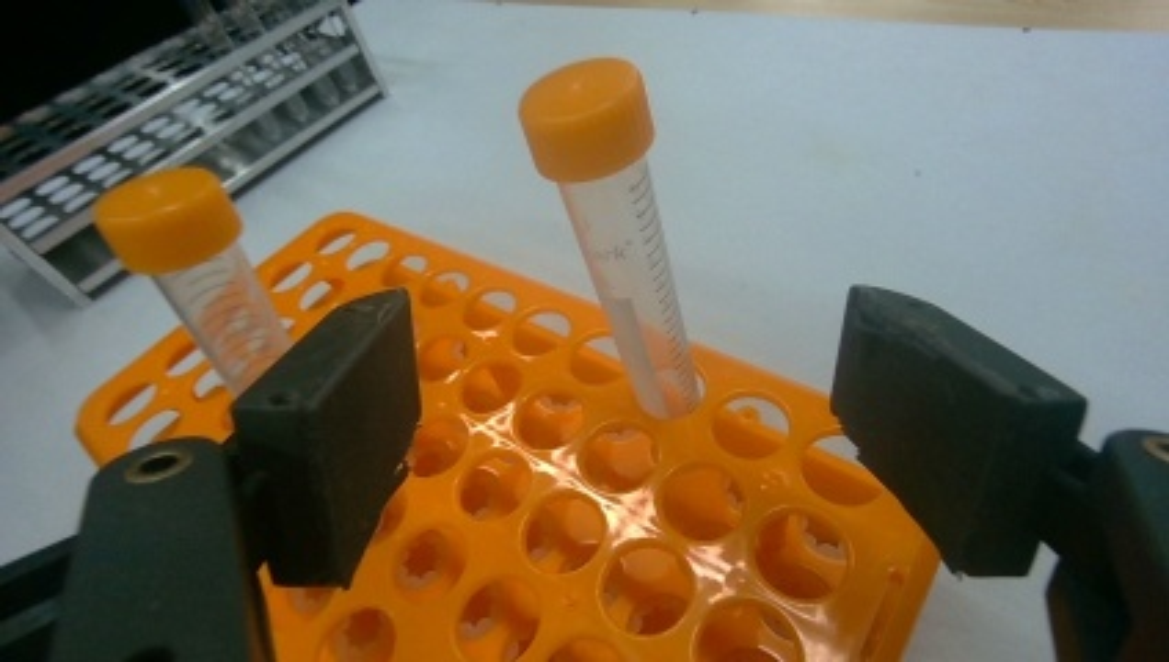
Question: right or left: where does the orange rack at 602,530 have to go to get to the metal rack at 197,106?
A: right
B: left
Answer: B

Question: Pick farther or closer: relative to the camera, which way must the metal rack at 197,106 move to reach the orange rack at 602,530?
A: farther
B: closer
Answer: B

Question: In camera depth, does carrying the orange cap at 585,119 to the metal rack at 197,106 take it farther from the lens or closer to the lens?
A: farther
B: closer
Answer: A

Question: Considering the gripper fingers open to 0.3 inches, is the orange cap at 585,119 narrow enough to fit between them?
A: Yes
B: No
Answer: B

